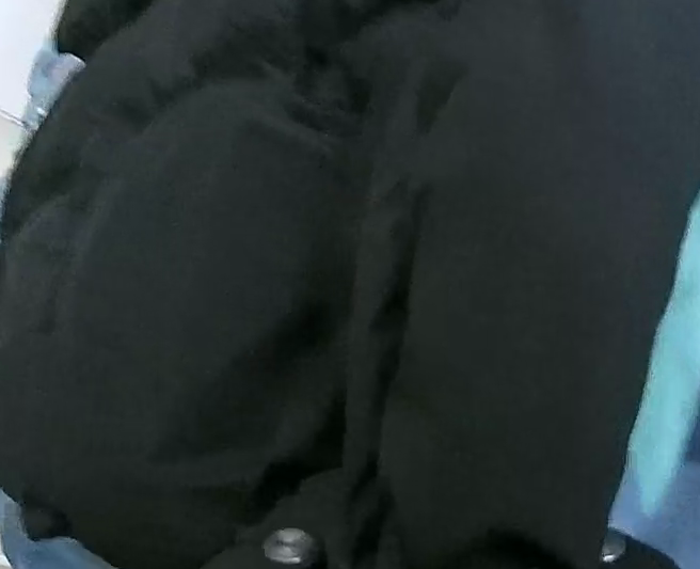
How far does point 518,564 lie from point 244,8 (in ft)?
0.63

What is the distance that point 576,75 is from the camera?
0.09m

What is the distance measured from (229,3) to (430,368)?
17.7 cm

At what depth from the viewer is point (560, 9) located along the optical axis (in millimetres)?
89

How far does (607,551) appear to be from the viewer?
0.253 feet

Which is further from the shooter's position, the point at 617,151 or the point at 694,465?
the point at 694,465

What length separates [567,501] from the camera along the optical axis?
0.07 metres

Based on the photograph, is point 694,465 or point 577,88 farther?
point 694,465

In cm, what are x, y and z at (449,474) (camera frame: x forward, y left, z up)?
(7.9, -1.2, -2.4)

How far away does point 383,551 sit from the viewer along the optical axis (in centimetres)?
8.1

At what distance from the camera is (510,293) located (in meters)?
0.08

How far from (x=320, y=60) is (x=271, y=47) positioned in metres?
0.02

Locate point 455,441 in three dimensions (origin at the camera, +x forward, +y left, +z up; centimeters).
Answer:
(8.0, -1.3, -2.0)

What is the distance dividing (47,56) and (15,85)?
40.1cm

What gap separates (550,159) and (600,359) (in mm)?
27

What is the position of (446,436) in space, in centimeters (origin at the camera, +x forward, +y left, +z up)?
(8.1, -1.2, -1.9)

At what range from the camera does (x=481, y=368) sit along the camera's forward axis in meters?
0.08

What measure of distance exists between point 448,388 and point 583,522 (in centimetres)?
2.4

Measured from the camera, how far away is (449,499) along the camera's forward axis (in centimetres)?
7.8

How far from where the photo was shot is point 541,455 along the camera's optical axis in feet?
0.25
